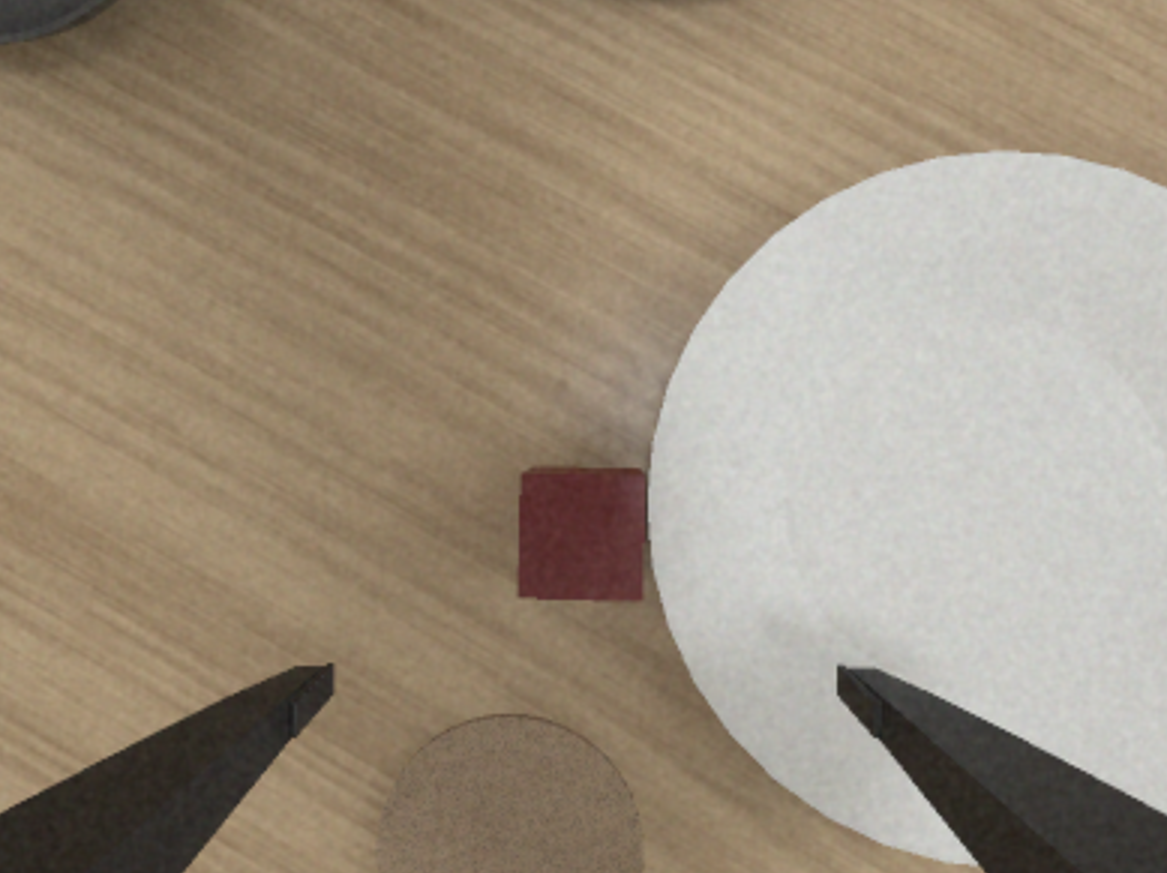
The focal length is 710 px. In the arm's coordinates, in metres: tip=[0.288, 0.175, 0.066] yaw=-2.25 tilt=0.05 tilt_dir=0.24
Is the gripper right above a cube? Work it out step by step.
Cube: pixel (583, 535)
Where the gripper would land: (597, 588)
Gap right in the picture: about -0.005 m
Gap up in the picture: about 0.018 m
Picture right, in the arm's axes = (cos(yaw), sin(yaw)) = (cos(-2.25), sin(-2.25)) = (-0.628, -0.778)
Picture up, in the arm's axes = (-sin(yaw), cos(yaw)) = (0.778, -0.628)
Move = gap right * picture right + gap up * picture up = -0.005 * (-0.628, -0.778) + 0.018 * (0.778, -0.628) = (0.017, -0.007) m
Target = tip + move = (0.288, 0.175) + (0.017, -0.007) = (0.305, 0.168) m
Distance to move = sqrt(0.017^2 + (-0.007)^2) = 0.018 m
Lined up (within 0.02 m)? 0.018 < 0.02, so yes
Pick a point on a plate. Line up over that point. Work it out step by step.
Plate: pixel (1012, 487)
Where the gripper would land: (597, 588)
Gap right in the picture: about 0.156 m
Gap up in the picture: about 0.031 m
Picture right, in the arm's axes = (cos(yaw), sin(yaw)) = (cos(-2.25), sin(-2.25)) = (-0.628, -0.778)
Picture up, in the arm's axes = (-sin(yaw), cos(yaw)) = (0.778, -0.628)
Move = gap right * picture right + gap up * picture up = 0.156 * (-0.628, -0.778) + 0.031 * (0.778, -0.628) = (-0.074, -0.141) m
Target = tip + move = (0.288, 0.175) + (-0.074, -0.141) = (0.214, 0.034) m
Distance to move = sqrt((-0.074)^2 + (-0.141)^2) = 0.159 m
Lined up before the move (within 0.02 m)? 0.159 >= 0.02, so no
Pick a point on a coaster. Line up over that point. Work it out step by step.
Coaster: pixel (511, 850)
Where the gripper would land: (597, 588)
Gap right in the picture: about -0.034 m
Gap up in the picture: about -0.109 m
Picture right, in the arm's axes = (cos(yaw), sin(yaw)) = (cos(-2.25), sin(-2.25)) = (-0.628, -0.778)
Picture up, in the arm's axes = (-sin(yaw), cos(yaw)) = (0.778, -0.628)
Move = gap right * picture right + gap up * picture up = -0.034 * (-0.628, -0.778) + (-0.109) * (0.778, -0.628) = (-0.063, 0.095) m
Target = tip + move = (0.288, 0.175) + (-0.063, 0.095) = (0.225, 0.270) m
Distance to move = sqrt((-0.063)^2 + 0.095^2) = 0.114 m
Lined up before the move (within 0.02 m)? 0.114 >= 0.02, so no
